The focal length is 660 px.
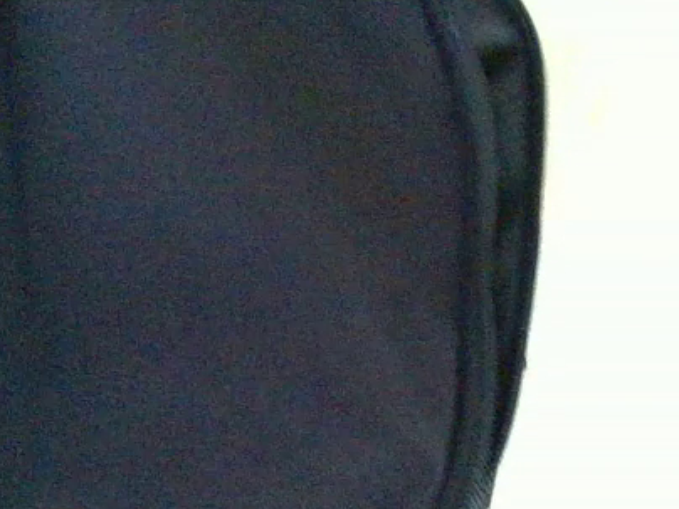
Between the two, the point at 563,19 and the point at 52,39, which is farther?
the point at 563,19

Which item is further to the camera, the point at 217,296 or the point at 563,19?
the point at 563,19

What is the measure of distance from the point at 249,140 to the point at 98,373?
0.080 meters

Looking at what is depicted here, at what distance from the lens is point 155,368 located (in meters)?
0.186

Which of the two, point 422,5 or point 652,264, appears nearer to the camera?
point 422,5

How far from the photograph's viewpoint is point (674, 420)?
251 mm

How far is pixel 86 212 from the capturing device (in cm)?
18.6

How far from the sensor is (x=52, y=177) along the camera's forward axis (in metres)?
0.187

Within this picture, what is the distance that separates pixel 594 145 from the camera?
0.261m

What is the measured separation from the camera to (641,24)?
0.883 ft

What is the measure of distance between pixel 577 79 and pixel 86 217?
0.191 meters

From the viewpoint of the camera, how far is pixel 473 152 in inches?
7.46

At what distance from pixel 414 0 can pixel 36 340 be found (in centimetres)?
14.7

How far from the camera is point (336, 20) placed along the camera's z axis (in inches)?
7.69

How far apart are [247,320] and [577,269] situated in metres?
0.135

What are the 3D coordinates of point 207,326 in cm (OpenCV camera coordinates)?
(-3.8, 2.1, 18.6)

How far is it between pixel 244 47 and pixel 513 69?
3.06 inches

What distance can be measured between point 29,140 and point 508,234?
0.140 metres

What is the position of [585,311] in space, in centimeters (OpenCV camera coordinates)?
(9.4, 2.2, 25.3)

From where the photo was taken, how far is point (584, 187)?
259 millimetres

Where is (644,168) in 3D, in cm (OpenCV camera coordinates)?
(11.9, -3.3, 26.2)
